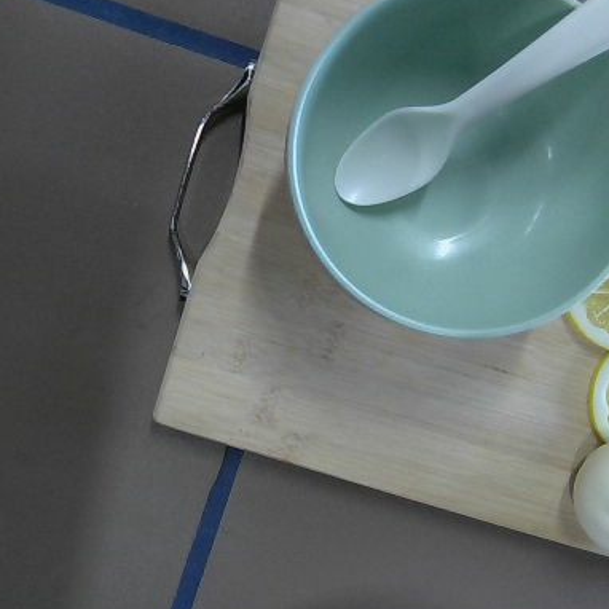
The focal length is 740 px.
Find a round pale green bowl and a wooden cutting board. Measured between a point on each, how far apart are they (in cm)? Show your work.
Round pale green bowl: at (533, 212), depth ~ 31.6 cm
Wooden cutting board: at (284, 372), depth ~ 35.1 cm
Difference across the image ~ 12.7 cm
Depth difference = 35.1 - 31.6 = 3.5 cm
Total distance = sqrt(difference across the image**2 + depth difference**2) = sqrt(12.7**2 + 3.5**2) = 13.2 cm
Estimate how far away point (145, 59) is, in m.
0.346
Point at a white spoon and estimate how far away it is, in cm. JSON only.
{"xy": [399, 153], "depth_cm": 31.1}
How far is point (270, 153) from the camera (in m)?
0.341
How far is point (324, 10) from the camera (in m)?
0.337
